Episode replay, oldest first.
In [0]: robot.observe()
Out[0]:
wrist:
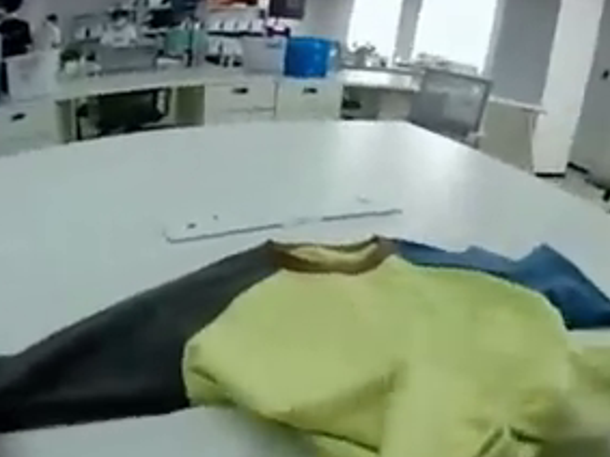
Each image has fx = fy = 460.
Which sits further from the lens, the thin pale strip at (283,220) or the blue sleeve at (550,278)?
Checking the blue sleeve at (550,278) against the thin pale strip at (283,220), the farther from the camera turns out to be the thin pale strip.
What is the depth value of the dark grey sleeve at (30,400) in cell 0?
The camera is separated from the dark grey sleeve at (30,400) in cell 0 by 25 cm.
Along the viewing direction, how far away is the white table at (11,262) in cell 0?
Looking through the camera, the white table at (11,262) in cell 0 is about 44 cm away.
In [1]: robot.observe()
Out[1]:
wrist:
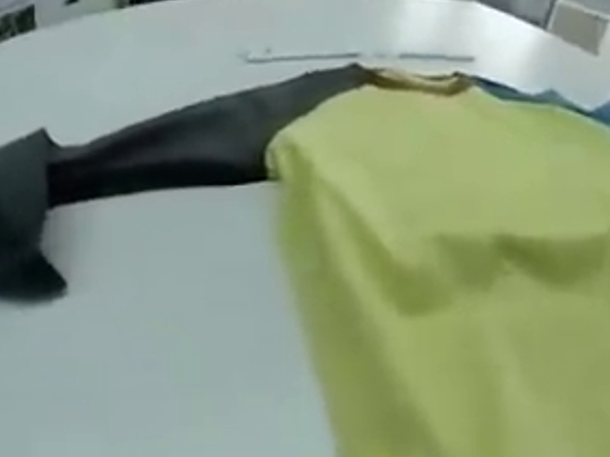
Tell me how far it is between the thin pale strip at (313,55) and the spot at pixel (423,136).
The thin pale strip at (313,55) and the spot at pixel (423,136) sit about 23 cm from each other.
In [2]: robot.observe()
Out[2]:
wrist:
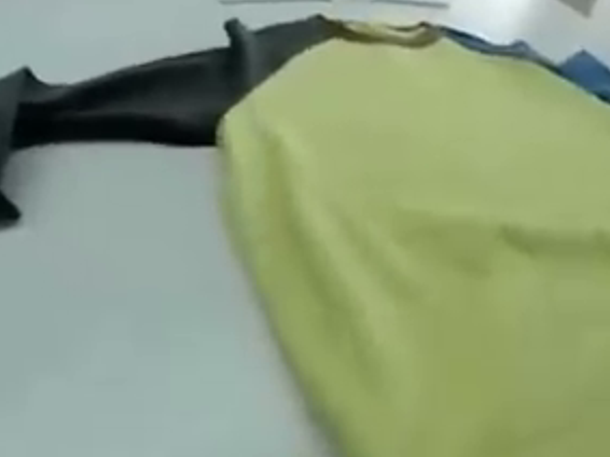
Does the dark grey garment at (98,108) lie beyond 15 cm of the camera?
yes
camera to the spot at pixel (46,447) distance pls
From the viewpoint of this photo, the spot at pixel (46,447) is 13 cm away.
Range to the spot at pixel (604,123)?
Relative to the camera, the spot at pixel (604,123) sits at a depth of 33 cm.
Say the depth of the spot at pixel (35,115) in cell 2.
The camera sees the spot at pixel (35,115) in cell 2 at a depth of 25 cm.
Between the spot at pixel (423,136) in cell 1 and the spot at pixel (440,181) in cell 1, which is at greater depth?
Of the spot at pixel (423,136) in cell 1 and the spot at pixel (440,181) in cell 1, the camera is farther from the spot at pixel (423,136) in cell 1.
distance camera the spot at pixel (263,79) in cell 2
The depth of the spot at pixel (263,79) in cell 2 is 31 cm.
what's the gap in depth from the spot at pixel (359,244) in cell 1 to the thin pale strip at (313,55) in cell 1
The front-to-back separation from the spot at pixel (359,244) in cell 1 back to the thin pale strip at (313,55) in cell 1 is 28 cm.
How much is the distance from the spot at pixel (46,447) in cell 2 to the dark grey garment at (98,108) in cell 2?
A straight line from the spot at pixel (46,447) in cell 2 to the dark grey garment at (98,108) in cell 2 would be 21 cm long.
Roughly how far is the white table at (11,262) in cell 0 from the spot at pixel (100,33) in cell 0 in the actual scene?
The straight-line distance between the white table at (11,262) in cell 0 and the spot at pixel (100,33) in cell 0 is 619 cm.
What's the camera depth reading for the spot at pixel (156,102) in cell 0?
The estimated depth of the spot at pixel (156,102) in cell 0 from the camera is 318 cm.
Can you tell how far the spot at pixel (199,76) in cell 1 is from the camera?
The camera's distance to the spot at pixel (199,76) in cell 1 comes out to 44 cm.
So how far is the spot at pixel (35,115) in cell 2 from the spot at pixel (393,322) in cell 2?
The spot at pixel (35,115) in cell 2 and the spot at pixel (393,322) in cell 2 are 25 cm apart.
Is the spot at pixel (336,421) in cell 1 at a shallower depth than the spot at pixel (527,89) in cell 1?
yes
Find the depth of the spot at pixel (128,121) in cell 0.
The spot at pixel (128,121) in cell 0 is at a depth of 311 cm.
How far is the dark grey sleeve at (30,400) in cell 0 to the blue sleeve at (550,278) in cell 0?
The vector from the dark grey sleeve at (30,400) in cell 0 to the blue sleeve at (550,278) in cell 0 has a length of 47 cm.
